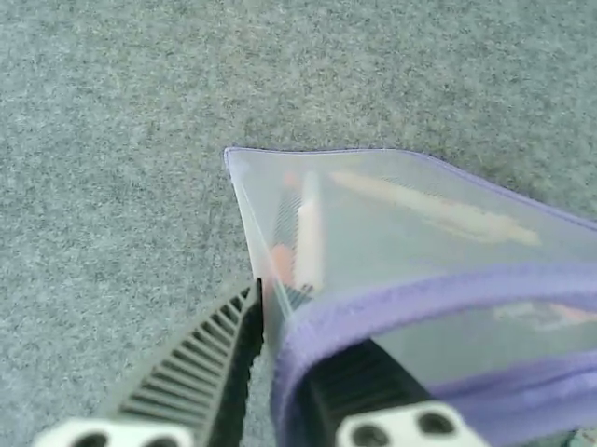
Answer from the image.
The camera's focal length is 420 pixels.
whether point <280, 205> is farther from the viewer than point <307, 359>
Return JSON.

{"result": true}

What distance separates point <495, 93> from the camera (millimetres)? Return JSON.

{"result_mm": 308}

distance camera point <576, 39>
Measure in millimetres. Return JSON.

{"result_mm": 318}

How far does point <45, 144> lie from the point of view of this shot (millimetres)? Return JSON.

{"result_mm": 294}

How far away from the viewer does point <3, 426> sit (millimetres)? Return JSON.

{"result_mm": 258}

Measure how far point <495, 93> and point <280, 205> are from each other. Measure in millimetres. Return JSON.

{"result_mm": 189}

